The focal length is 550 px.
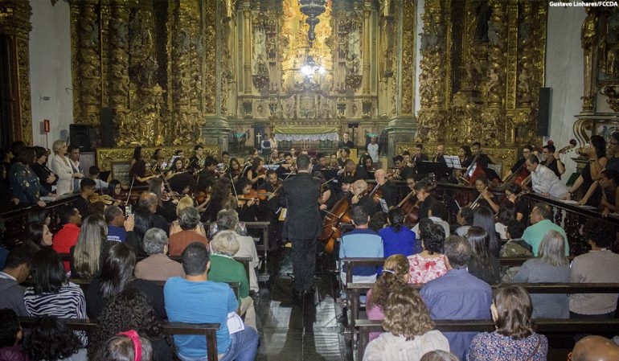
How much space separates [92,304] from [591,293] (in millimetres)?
4313

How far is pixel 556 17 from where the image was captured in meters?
14.3

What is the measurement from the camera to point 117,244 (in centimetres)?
432

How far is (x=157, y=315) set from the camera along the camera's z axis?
3.80 metres

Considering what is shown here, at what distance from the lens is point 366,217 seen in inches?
250

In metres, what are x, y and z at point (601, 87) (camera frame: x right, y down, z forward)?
(6.24, -1.99, 11.63)

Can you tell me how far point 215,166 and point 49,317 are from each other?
890cm

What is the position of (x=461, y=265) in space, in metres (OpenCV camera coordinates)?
(1.18, 0.67, 4.26)

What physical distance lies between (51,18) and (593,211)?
1281 centimetres

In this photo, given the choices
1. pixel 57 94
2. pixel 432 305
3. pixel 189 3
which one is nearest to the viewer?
pixel 432 305

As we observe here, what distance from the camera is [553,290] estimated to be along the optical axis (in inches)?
175

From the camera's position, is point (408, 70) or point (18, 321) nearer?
point (18, 321)

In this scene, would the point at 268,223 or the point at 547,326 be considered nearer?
the point at 547,326

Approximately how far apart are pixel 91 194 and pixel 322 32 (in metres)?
20.2

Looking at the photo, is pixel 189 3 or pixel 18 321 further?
pixel 189 3

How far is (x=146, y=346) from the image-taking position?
291cm

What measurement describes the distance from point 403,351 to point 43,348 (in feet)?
7.16

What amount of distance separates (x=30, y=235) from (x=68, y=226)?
0.79 metres

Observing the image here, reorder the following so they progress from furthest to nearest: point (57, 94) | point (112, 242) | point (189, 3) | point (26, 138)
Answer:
point (189, 3) > point (57, 94) > point (26, 138) > point (112, 242)

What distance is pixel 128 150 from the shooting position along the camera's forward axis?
15.2m

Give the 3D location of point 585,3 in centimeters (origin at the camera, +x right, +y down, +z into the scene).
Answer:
(600, -384, 1185)

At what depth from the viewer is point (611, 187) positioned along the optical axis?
7586mm

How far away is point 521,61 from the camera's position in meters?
15.6
